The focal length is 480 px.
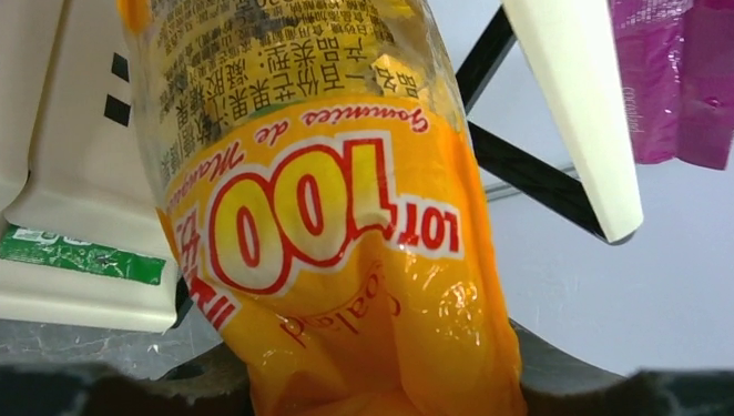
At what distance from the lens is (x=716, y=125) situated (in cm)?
22.2

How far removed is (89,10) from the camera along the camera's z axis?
9.15 inches

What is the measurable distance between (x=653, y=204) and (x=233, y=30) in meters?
0.939

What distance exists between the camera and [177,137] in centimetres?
8.8

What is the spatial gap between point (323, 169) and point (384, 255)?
0.017m

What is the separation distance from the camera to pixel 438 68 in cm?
9.1

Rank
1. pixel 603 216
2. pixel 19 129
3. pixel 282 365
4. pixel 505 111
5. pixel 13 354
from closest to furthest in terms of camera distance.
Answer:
pixel 282 365
pixel 19 129
pixel 603 216
pixel 13 354
pixel 505 111

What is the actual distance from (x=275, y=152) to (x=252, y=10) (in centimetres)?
2.9

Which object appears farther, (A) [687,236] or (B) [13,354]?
(A) [687,236]

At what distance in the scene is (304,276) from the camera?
0.075 metres

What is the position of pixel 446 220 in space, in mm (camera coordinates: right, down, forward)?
(13, 2, 75)

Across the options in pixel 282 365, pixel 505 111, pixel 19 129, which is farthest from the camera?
pixel 505 111

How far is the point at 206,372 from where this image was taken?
0.072m

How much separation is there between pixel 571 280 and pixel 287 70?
35.58 inches

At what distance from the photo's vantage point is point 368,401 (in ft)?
0.246

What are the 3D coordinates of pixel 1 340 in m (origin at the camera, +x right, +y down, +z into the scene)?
(-0.272, 0.098, 0.366)

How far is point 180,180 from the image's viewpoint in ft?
0.283

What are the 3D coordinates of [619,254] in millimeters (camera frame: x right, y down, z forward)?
(461, 85, 849)

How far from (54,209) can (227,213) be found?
157 mm

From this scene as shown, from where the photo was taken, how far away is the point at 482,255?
78 mm

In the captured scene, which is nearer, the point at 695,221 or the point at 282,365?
the point at 282,365

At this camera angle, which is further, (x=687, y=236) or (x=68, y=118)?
(x=687, y=236)

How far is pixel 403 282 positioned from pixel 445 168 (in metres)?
0.020
